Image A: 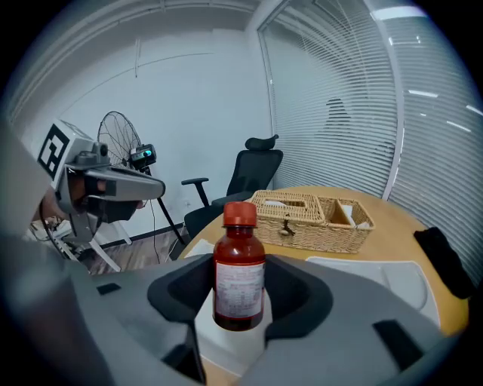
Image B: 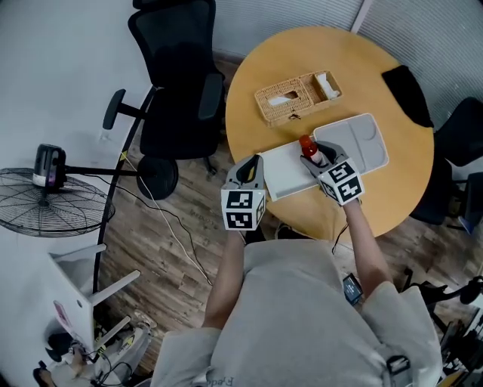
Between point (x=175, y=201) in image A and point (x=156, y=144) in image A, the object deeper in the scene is point (x=175, y=201) in image A.
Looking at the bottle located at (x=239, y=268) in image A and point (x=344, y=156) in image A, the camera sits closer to the bottle located at (x=239, y=268) in image A.
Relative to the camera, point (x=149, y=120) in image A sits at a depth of 85.4 centimetres.
